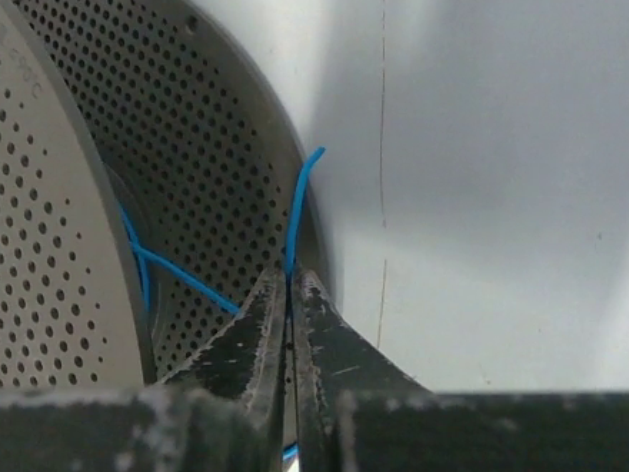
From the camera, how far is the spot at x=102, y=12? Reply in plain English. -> Measured from the camera, the spot at x=102, y=12 is 18.1 cm away.
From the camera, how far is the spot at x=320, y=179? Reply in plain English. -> Measured from the camera, the spot at x=320, y=179 is 16.2 cm away.
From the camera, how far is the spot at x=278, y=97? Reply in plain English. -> Measured from the camera, the spot at x=278, y=97 is 16.4 cm away.
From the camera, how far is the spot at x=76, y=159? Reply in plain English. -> Measured from the camera, the spot at x=76, y=159 is 10.7 cm away.
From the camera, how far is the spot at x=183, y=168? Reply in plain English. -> Measured from the camera, the spot at x=183, y=168 is 17.9 cm away.
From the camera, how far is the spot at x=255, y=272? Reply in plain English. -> Measured from the camera, the spot at x=255, y=272 is 17.1 cm away.
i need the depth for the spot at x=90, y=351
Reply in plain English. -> In camera coordinates, the spot at x=90, y=351 has a depth of 11.5 cm.
